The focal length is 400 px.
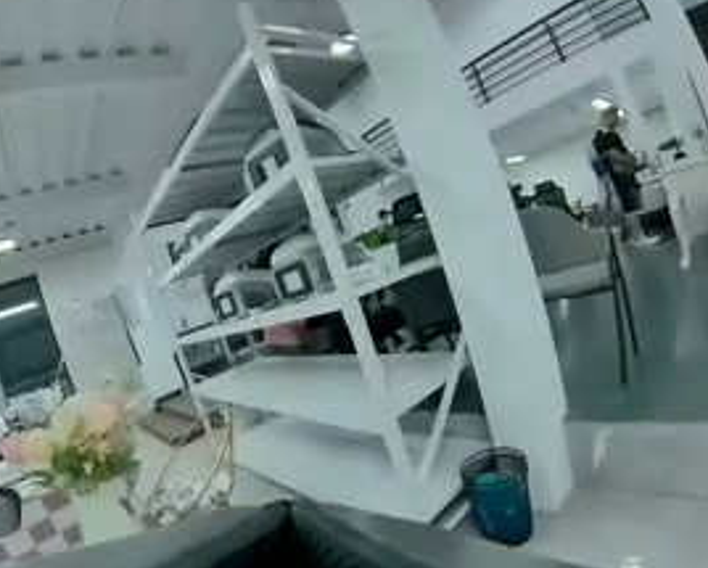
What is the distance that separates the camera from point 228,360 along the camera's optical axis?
19.172ft

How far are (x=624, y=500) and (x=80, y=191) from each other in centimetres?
472.3

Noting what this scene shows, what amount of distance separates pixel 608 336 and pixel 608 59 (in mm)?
5318

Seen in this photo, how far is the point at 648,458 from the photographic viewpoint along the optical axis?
118.5cm

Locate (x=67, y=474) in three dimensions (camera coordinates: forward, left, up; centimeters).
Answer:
(36.6, 33.2, -22.3)

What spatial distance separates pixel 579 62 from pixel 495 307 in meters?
6.157

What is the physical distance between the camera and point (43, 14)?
58.92 inches

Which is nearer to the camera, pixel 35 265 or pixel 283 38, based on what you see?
pixel 283 38

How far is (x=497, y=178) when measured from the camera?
1.403 metres

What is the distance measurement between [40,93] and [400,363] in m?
2.500

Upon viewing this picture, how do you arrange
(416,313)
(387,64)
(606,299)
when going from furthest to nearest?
(606,299), (416,313), (387,64)

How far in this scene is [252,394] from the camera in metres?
2.063

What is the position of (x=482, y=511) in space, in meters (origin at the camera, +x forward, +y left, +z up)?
(1.273, -0.470, -0.788)

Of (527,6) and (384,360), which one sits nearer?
(384,360)

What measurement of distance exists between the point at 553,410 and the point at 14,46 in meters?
3.146

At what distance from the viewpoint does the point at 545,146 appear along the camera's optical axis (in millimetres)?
7477

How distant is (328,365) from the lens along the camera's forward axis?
2.186 m

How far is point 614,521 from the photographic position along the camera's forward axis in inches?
45.75

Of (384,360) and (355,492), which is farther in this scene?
(384,360)

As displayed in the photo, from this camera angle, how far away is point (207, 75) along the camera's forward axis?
2.478 meters

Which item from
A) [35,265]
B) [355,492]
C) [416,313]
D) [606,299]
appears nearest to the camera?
[355,492]

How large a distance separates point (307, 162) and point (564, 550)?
1513mm

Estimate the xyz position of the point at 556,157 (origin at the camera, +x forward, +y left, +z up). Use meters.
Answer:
(7.345, -3.925, 2.453)
